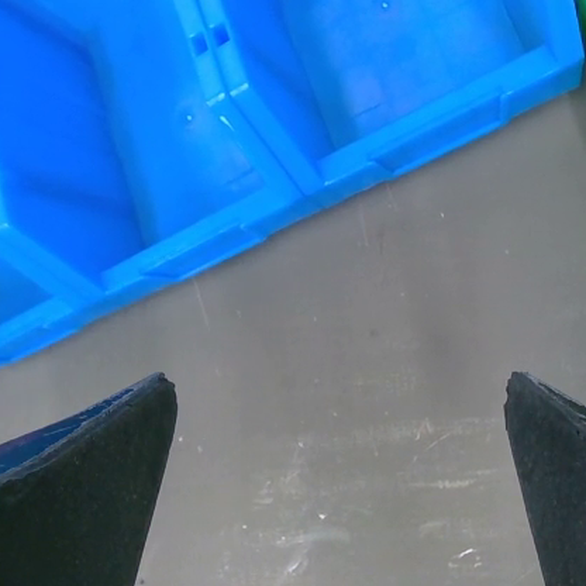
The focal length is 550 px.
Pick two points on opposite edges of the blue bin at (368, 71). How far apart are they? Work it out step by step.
Physical size ≈ 17.4 cm
Edge pixels: (224, 85), (575, 85)
Size in the image = 575 - 224 = 351 px
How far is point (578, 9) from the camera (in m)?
0.26
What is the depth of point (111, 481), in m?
0.11
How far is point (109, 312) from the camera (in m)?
0.36
